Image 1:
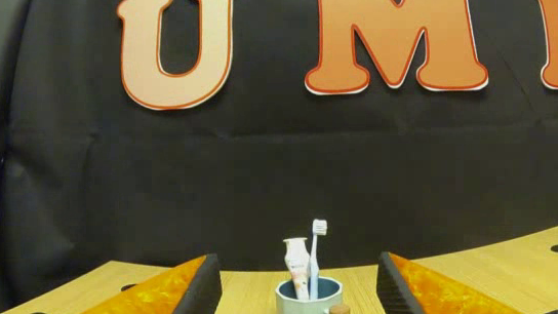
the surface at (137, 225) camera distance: 70 cm
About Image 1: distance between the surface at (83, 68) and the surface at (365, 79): 69 cm
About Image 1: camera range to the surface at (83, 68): 70 cm
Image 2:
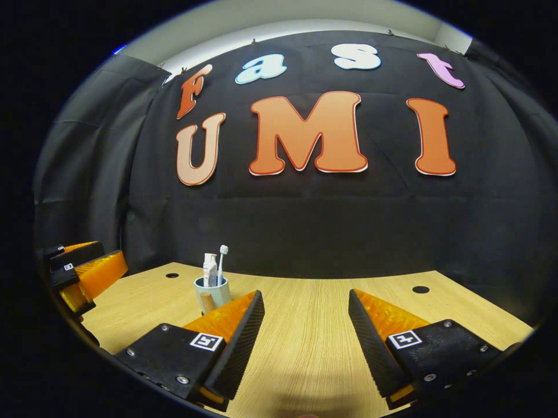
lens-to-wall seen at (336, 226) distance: 53 cm
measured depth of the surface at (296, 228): 57 cm
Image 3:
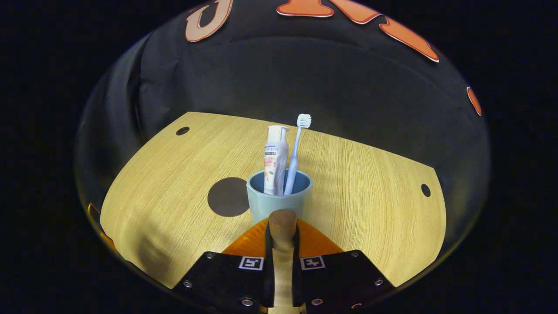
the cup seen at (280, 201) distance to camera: 12 cm
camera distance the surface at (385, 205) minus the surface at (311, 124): -17 cm
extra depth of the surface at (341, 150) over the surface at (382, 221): 13 cm
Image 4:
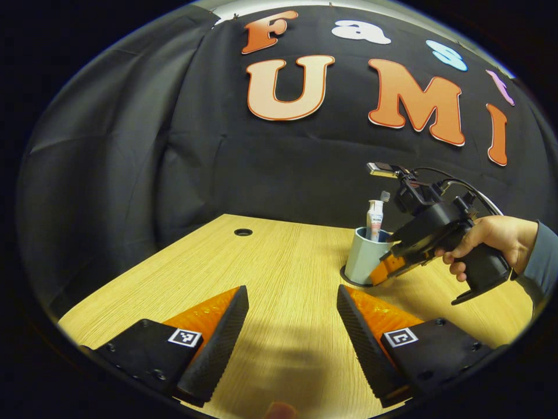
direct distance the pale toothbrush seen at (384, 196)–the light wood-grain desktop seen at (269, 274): 30 cm
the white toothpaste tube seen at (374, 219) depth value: 31 cm
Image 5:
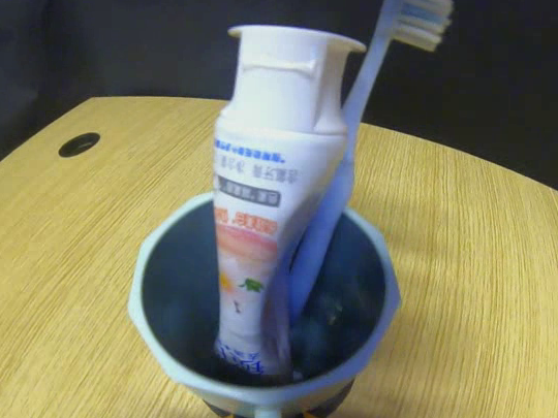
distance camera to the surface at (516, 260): 25 cm
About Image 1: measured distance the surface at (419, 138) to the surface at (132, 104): 65 cm
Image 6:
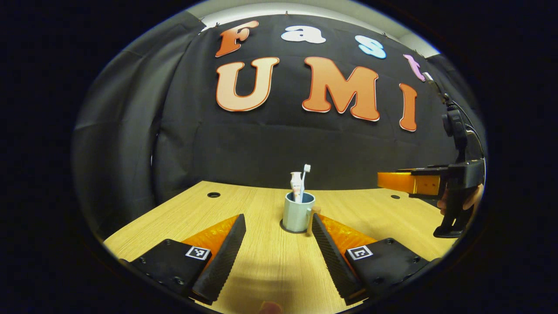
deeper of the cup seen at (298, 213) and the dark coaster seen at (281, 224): the dark coaster
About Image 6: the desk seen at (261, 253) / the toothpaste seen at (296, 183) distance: 22 cm
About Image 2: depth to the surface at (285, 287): 51 cm
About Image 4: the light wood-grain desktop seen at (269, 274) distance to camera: 38 cm
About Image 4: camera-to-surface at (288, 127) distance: 58 cm
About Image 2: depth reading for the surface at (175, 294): 43 cm
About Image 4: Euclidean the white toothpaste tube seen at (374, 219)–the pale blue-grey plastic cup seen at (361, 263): 10 cm
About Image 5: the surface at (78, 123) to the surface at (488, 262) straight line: 58 cm
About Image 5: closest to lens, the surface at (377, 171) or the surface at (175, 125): the surface at (377, 171)
